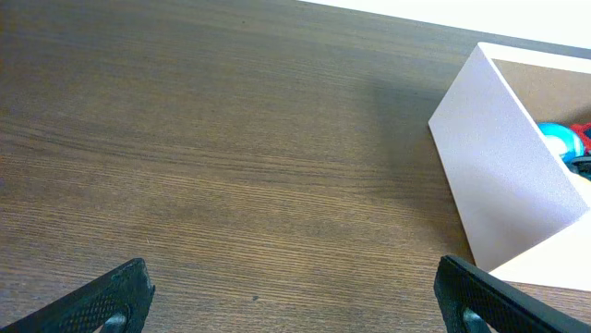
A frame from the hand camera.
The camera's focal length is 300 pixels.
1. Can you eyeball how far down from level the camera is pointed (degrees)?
49°
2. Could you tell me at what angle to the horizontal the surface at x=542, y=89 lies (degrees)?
86°
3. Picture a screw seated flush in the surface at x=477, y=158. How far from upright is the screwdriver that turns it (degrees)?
88°
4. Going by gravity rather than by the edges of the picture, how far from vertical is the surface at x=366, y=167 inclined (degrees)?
90°
